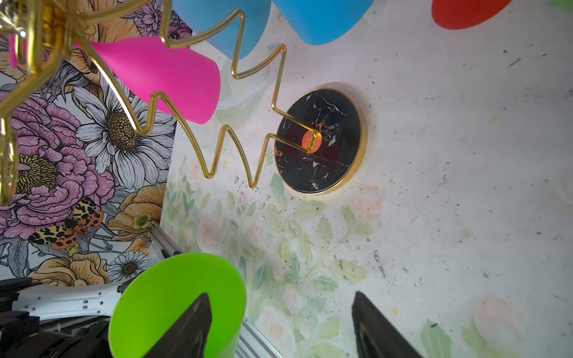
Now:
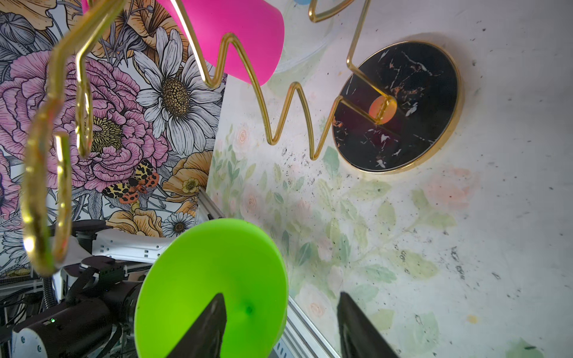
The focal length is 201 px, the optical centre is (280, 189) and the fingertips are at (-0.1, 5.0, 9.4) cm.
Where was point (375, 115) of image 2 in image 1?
[307, 146]
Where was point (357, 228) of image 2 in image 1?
[303, 245]
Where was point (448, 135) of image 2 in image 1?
[360, 160]
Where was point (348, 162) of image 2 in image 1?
[290, 186]
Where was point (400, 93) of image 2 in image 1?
[323, 128]
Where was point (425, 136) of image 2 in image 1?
[344, 162]
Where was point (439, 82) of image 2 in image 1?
[348, 120]
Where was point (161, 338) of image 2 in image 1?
out of view
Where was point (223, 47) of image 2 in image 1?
[153, 103]
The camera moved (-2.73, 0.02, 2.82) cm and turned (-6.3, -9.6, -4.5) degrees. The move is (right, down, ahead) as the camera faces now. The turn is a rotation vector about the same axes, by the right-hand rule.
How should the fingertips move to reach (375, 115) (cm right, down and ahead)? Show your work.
In image 1: (307, 146)
Lens distortion: small
Without the rotation = (307, 146) rotated by (6.3, 9.6, 4.5) degrees = (348, 124)
Parallax in x = 348 − 375 = -27 px
Pixels from centre = 348 − 280 = 68 px
Depth = (focal length × move right − pixels from centre × move ahead) / parallax = (201 × (-2.73) − 68 × 2.82) / (-27) = (-548.73 − 191.76) / (-27) = -740.49 / (-27) = 27.4 cm
Right of the camera ≈ 13.0 cm
Down from the camera ≈ -9.4 cm
Offset = (right, down, depth) − fingertips = (13.0, -9.4, 27.4) − (-0.1, 5.0, 9.4) = (13.1, -14.4, 18.0) cm
Is that point where the fingertips would close? no
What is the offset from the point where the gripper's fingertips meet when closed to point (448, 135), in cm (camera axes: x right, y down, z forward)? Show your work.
In image 1: (360, 160)
Lens distortion: small
Without the rotation = (360, 160) rotated by (6.3, 9.6, 4.5) degrees = (408, 142)
Parallax in x = 408 − 448 = -40 px
Pixels from centre = 408 − 280 = 128 px
Depth = (focal length × move right − pixels from centre × move ahead) / parallax = (201 × (-2.73) − 128 × 2.82) / (-40) = (-548.73 − 360.96) / (-40) = -909.69 / (-40) = 22.7 cm
Right of the camera ≈ 19.0 cm
Down from the camera ≈ -5.8 cm
Offset = (right, down, depth) − fingertips = (19.0, -5.8, 22.7) − (-0.1, 5.0, 9.4) = (19.1, -10.8, 13.3) cm
Is that point where the fingertips would close? no
